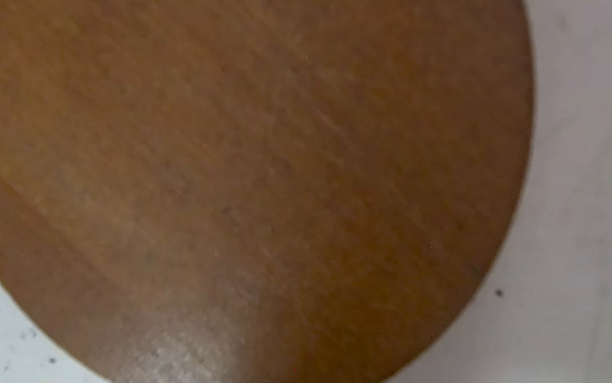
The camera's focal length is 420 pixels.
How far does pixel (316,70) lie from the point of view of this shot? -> Roughly 6.8 cm
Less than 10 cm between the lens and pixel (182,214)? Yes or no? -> Yes
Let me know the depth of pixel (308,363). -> Roughly 8.1 cm
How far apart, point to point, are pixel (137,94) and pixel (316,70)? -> Roughly 3.1 cm
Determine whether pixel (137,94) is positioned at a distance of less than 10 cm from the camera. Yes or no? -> Yes
